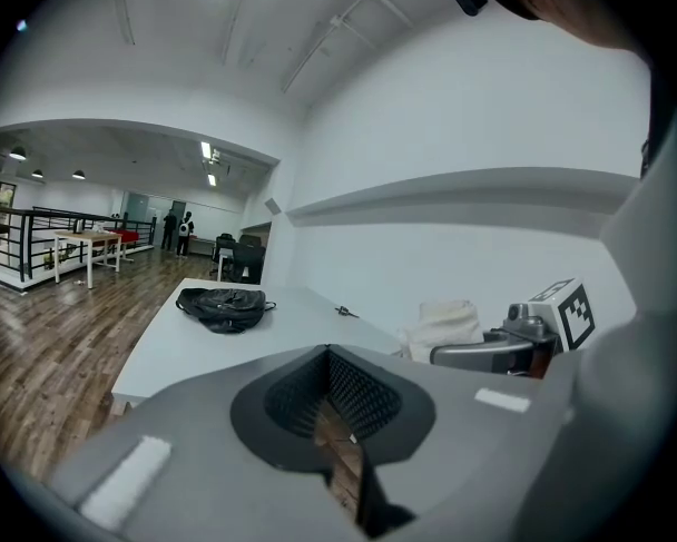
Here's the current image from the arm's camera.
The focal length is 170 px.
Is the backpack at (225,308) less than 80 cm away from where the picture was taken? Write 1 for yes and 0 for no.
1

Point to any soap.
Not in this picture

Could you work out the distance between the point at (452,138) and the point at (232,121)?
About 219 cm

